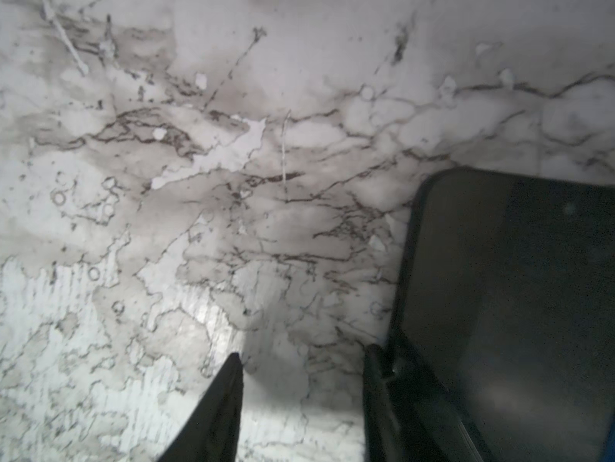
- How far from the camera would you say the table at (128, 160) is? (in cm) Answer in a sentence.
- It's roughly 9.2 cm from the lens.
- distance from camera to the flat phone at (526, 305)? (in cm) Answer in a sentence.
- The camera is 8.7 cm from the flat phone at (526, 305).
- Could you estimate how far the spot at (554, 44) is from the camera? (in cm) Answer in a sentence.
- It's roughly 8.8 cm from the lens.
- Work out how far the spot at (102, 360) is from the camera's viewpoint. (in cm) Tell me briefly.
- Maybe 10.1 cm.
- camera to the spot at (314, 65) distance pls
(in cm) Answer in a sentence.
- Its depth is about 8.8 cm.
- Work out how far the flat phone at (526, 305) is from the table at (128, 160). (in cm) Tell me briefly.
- roughly 14.3 cm
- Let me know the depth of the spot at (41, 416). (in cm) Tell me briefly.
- 10.4 cm.
